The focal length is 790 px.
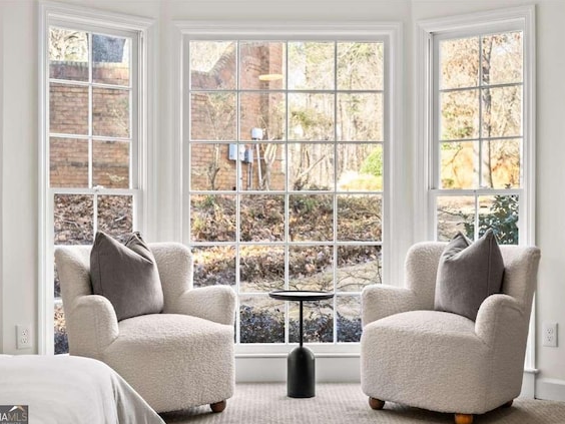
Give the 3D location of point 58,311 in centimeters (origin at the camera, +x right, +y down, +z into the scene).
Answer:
(-139, 61, 488)

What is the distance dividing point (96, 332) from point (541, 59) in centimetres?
303

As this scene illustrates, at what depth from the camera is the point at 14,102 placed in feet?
14.9

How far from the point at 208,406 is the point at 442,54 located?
2719mm

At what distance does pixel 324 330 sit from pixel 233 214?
3.26ft

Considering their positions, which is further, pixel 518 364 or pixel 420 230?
pixel 420 230

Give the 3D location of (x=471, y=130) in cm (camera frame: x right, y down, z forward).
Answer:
(123, -53, 514)

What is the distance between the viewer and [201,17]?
206 inches

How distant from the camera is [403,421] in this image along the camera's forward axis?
418 centimetres

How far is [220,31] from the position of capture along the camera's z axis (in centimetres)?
523

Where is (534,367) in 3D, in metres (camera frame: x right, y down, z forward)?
(1.52, 0.94, 4.75)

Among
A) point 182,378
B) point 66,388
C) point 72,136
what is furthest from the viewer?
point 72,136

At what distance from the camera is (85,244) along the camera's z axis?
4.96m

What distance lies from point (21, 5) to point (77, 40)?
47 centimetres

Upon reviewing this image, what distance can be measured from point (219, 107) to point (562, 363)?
271cm

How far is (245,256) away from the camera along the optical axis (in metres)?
5.33

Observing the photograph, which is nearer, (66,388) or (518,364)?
(66,388)

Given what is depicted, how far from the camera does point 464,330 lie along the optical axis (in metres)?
4.13

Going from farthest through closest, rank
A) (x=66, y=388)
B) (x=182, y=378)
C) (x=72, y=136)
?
(x=72, y=136) > (x=182, y=378) > (x=66, y=388)

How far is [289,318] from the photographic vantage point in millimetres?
5312

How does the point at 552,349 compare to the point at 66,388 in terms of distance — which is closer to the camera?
the point at 66,388

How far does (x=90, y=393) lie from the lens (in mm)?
2274

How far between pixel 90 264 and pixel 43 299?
0.56m
